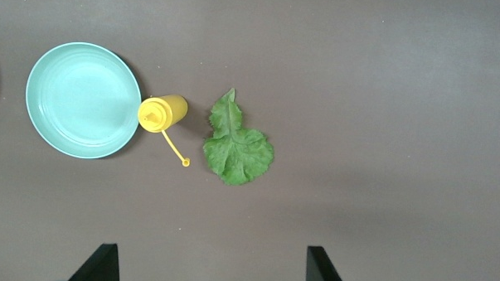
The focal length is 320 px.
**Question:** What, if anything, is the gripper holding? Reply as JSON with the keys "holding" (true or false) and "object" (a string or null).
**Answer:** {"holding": false, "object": null}

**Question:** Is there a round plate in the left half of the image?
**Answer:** Yes, there is.

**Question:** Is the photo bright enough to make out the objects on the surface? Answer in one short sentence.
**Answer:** Yes, the lighting is bright enough to see the objects clearly.

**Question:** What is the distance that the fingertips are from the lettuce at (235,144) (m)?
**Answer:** 0.406

